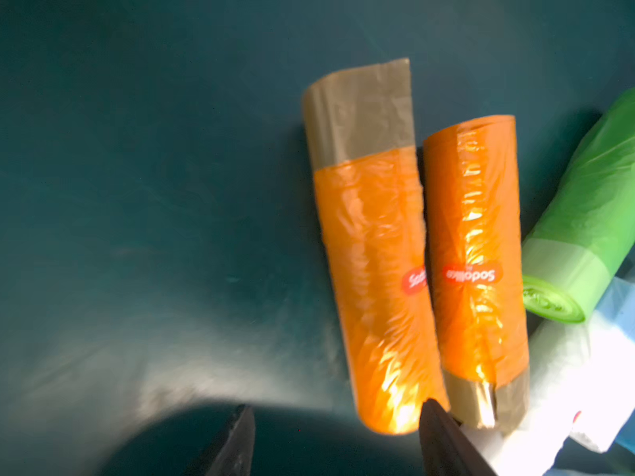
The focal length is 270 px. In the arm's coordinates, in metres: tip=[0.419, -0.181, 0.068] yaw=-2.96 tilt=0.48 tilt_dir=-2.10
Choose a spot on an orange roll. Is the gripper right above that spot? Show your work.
Orange roll: at (474, 206)
Spot straight below the gripper: (302, 343)
Error right in the picture ≈ 0.068 m
Error up in the picture ≈ 0.067 m
Picture right, in the arm's axes = (cos(yaw), sin(yaw)) = (cos(-2.96), sin(-2.96)) = (-0.984, -0.181)
Picture up, in the arm's axes = (-sin(yaw), cos(yaw)) = (0.181, -0.984)
Move = error right × picture right + error up × picture up = 0.068 × (-0.984, -0.181) + 0.067 × (0.181, -0.984) = (-0.055, -0.078) m
New position = tip + move = (0.419, -0.181) + (-0.055, -0.078) = (0.364, -0.259) m
Distance to move = √((-0.055)² + (-0.078)²) = 0.095 m
Lined up (within 0.02 m)? 0.095 ≥ 0.02, so no
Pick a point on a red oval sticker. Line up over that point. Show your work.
Red oval sticker: at (472, 275)
Spot straight below the gripper: (302, 343)
Error right in the picture ≈ 0.070 m
Error up in the picture ≈ 0.038 m
Picture right, in the arm's axes = (cos(yaw), sin(yaw)) = (cos(-2.96), sin(-2.96)) = (-0.984, -0.181)
Picture up, in the arm's axes = (-sin(yaw), cos(yaw)) = (0.181, -0.984)
Move = error right × picture right + error up × picture up = 0.070 × (-0.984, -0.181) + 0.038 × (0.181, -0.984) = (-0.062, -0.050) m
New position = tip + move = (0.419, -0.181) + (-0.062, -0.050) = (0.357, -0.231) m
Distance to move = √((-0.062)² + (-0.050)²) = 0.080 m
Lined up already (within 0.02 m)? 0.080 ≥ 0.02, so no
